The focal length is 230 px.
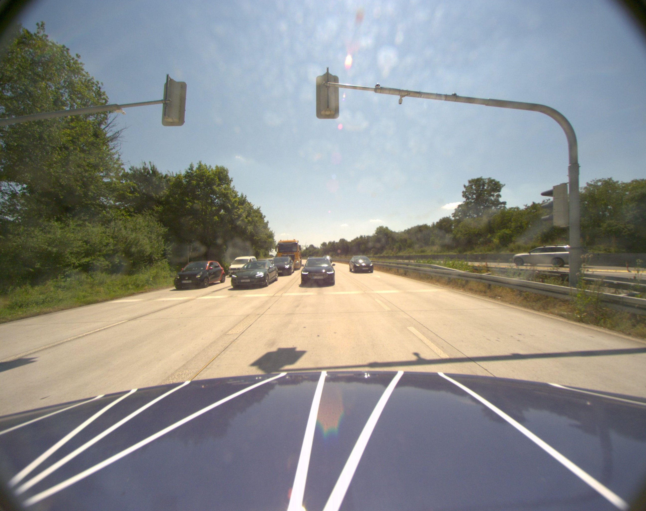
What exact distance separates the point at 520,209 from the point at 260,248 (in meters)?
44.8

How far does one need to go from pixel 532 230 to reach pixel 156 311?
3675 cm

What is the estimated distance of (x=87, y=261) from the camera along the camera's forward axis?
11.7 m

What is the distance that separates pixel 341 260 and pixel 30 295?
137ft

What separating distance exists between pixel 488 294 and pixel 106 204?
24603 millimetres

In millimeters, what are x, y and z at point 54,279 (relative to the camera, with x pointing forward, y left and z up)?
(10960, 13052, -1054)

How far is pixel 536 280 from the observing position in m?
6.97

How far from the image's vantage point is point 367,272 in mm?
21372

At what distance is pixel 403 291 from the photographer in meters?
10.0

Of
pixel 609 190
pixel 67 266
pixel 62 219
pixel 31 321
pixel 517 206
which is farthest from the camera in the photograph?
pixel 517 206

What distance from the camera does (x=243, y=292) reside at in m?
11.1

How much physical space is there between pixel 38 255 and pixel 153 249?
7.46 meters

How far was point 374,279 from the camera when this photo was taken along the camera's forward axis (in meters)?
15.2

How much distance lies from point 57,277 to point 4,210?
3542mm

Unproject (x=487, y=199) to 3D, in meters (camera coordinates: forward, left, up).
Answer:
(38.33, -27.52, 9.88)

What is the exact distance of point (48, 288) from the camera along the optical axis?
10082 mm

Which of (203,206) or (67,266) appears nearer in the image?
(67,266)

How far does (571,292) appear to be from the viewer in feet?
19.4

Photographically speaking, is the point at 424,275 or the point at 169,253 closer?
the point at 424,275

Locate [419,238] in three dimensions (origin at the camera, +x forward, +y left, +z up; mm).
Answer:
(51170, -21375, 4444)

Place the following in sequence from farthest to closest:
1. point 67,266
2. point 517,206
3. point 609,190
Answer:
point 517,206, point 609,190, point 67,266

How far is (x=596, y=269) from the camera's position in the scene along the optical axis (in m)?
17.1

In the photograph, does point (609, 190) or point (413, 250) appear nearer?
point (609, 190)
